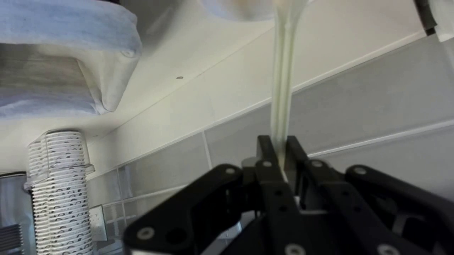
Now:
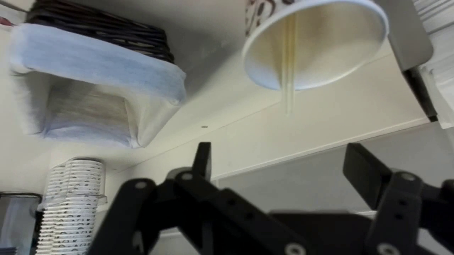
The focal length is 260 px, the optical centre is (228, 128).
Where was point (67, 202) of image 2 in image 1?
[52, 177]
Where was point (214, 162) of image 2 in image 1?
[197, 115]
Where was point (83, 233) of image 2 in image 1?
[77, 204]
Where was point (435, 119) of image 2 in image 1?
[433, 32]
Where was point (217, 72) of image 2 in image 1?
[180, 10]
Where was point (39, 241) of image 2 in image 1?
[36, 217]
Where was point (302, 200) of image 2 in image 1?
hidden
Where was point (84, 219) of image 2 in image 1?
[75, 190]
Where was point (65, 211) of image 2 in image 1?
[53, 186]
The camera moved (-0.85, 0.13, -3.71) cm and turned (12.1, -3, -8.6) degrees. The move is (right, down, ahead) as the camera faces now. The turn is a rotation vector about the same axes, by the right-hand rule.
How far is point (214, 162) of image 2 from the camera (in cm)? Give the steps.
Match in image 1: (197, 115)
Lens distortion: small
Without the rotation = (197, 115) rotated by (-12.1, 3, 8.6) degrees = (209, 166)
Parallax in x = 209 - 214 = -5 px, too small to triangulate
Estimated depth ≈ 57.1 cm
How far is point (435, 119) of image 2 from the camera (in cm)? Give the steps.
Match in image 1: (433, 32)
Lens distortion: small
Without the rotation = (433, 32) rotated by (-12.1, 3, 8.6) degrees = (455, 120)
Parallax in x = 455 - 435 = 20 px
Pixels from centre = 455 - 228 = 227 px
Depth = (focal length × move right - pixels from centre × move ahead) / parallax = (260 × (-0.85) - 227 × (-3.71)) / 20 = (-221 - (-842.17)) / 20 = 621.17 / 20 = 31.1 cm
